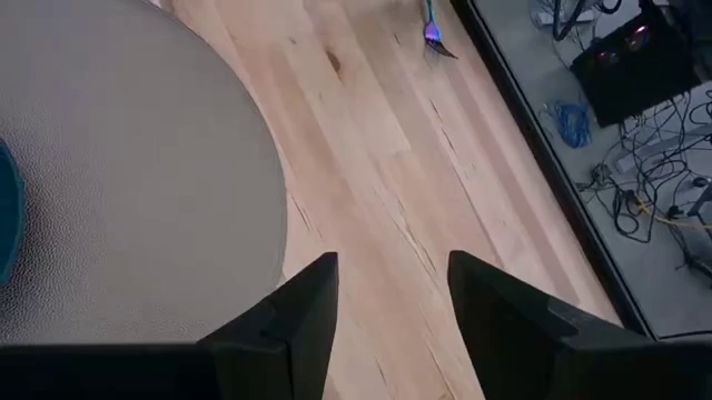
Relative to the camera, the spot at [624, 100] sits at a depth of 83.9 in.
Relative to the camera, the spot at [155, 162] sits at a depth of 10.3 in.
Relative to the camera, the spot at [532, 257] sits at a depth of 16.2 in.
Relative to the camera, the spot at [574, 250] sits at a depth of 17.7 in.
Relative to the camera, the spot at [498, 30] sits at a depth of 81.6 in.
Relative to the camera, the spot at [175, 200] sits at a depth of 10.2 in.
